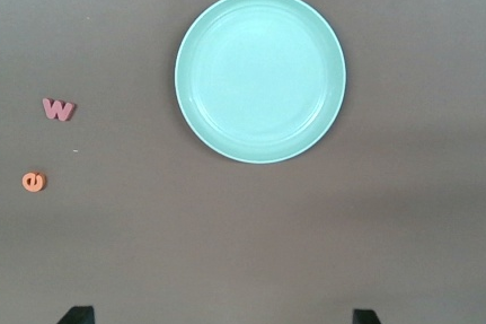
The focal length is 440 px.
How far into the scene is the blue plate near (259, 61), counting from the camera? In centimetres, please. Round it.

52 cm

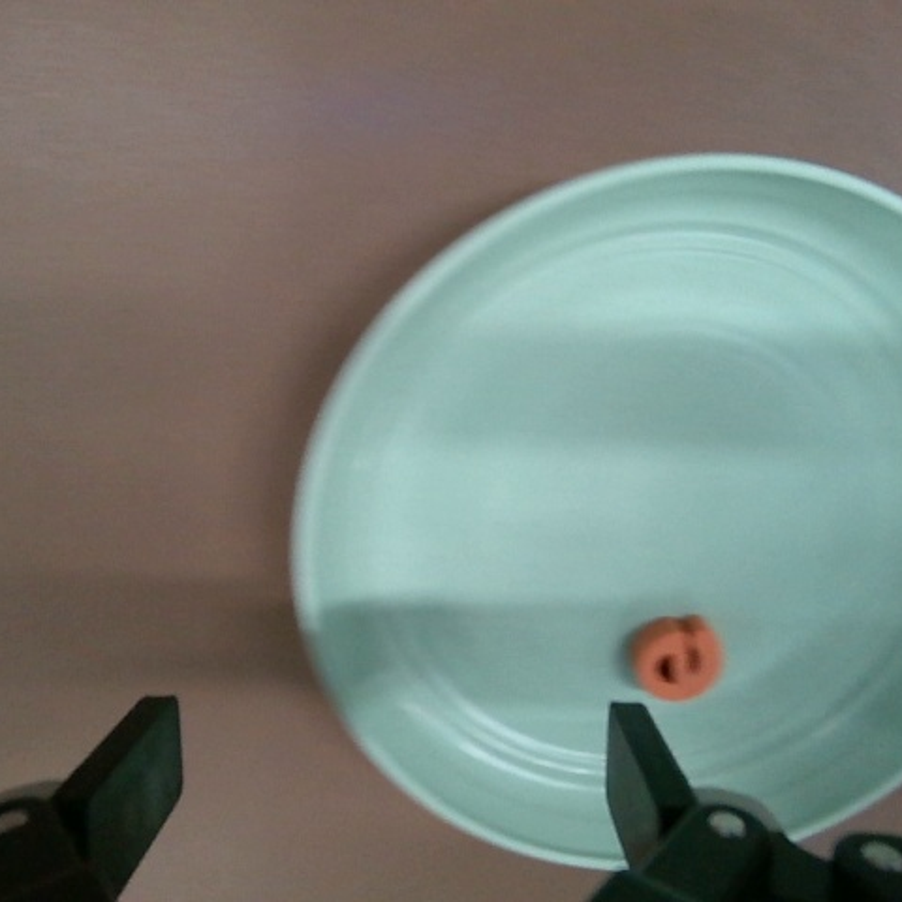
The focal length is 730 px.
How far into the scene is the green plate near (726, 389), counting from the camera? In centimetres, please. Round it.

20 cm

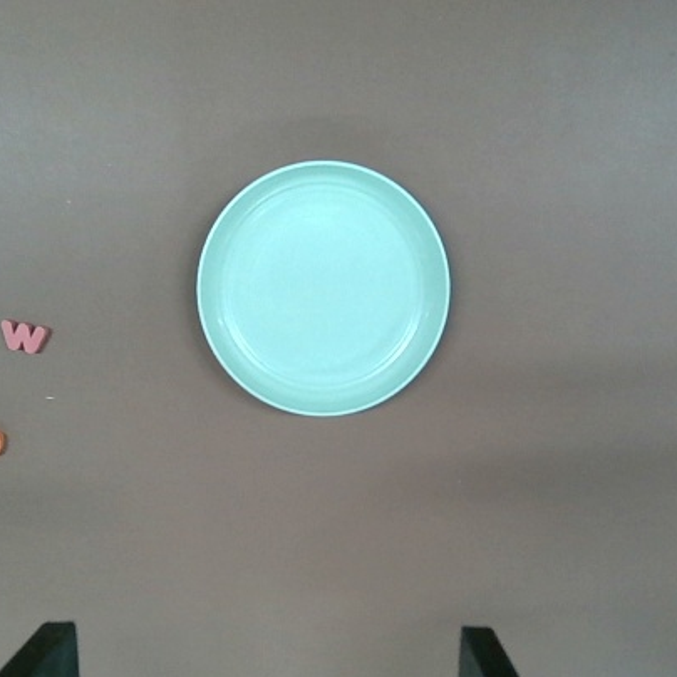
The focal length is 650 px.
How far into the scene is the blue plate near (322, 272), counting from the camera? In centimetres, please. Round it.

52 cm

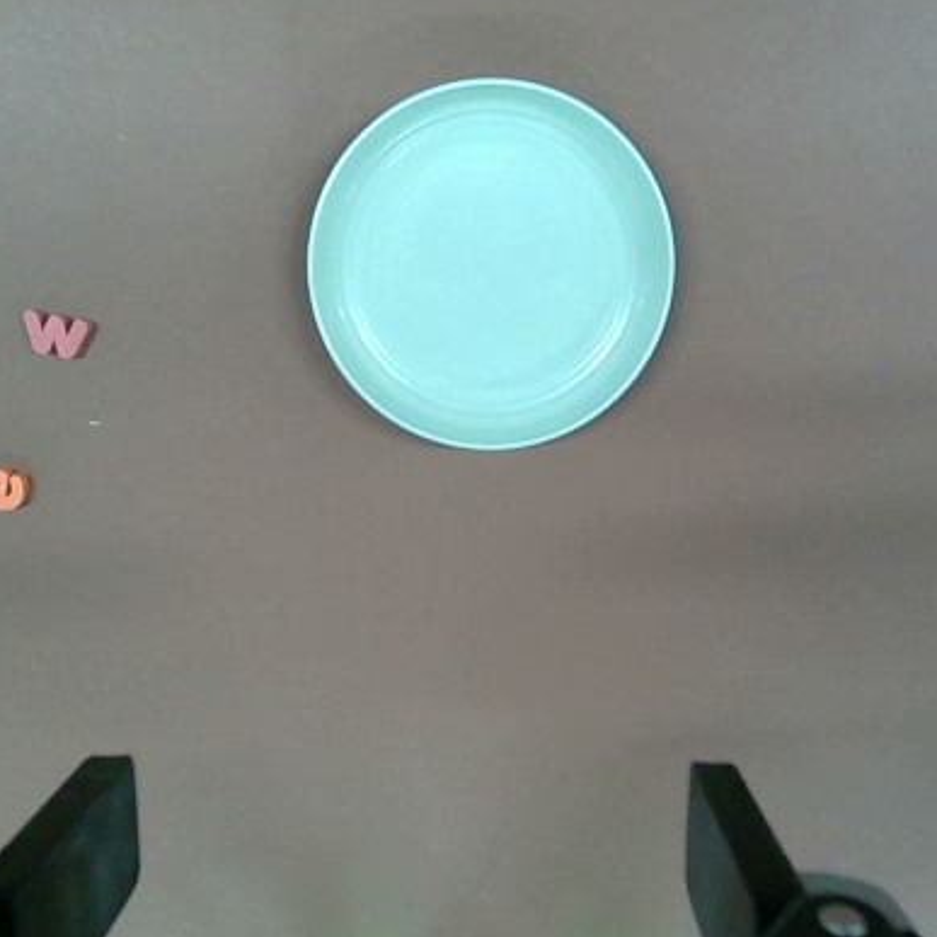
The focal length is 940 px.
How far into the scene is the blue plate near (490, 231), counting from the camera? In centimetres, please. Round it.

52 cm

